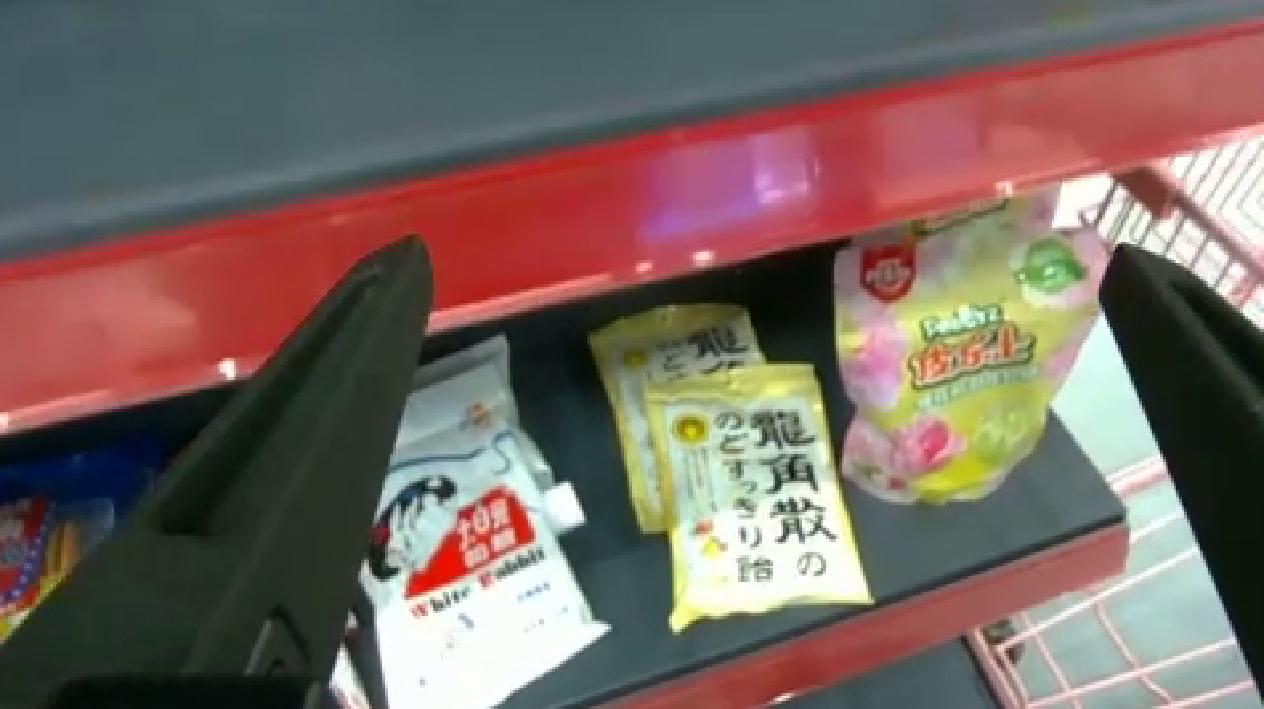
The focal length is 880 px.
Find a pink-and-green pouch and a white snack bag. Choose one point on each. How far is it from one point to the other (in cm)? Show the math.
Pink-and-green pouch: pixel (951, 346), depth ~ 54.8 cm
White snack bag: pixel (474, 574), depth ~ 55.1 cm
Offset across the image ~ 33.1 cm
Depth offset = 55.1 - 54.8 = 0.3 cm
Total distance = sqrt(offset across the image**2 + depth offset**2) = sqrt(33.1**2 + 0.3**2) = 33.1 cm
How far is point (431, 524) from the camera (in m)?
0.563
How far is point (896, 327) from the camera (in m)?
0.538
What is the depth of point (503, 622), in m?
0.542
